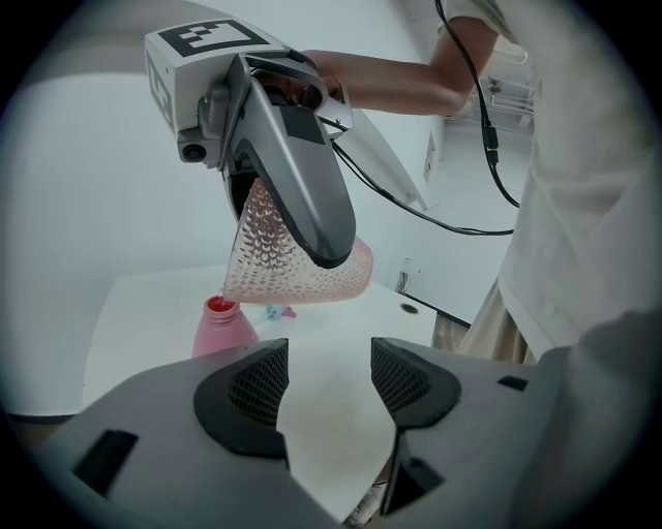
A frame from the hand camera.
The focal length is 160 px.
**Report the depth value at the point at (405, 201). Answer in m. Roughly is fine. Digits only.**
1.79

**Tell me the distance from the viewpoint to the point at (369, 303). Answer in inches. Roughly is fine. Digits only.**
19

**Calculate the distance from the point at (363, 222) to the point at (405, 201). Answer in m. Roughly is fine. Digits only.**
1.03

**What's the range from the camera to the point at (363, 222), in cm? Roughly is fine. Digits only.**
117

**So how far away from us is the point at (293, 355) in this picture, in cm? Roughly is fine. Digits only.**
24

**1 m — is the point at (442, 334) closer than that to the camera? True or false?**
False

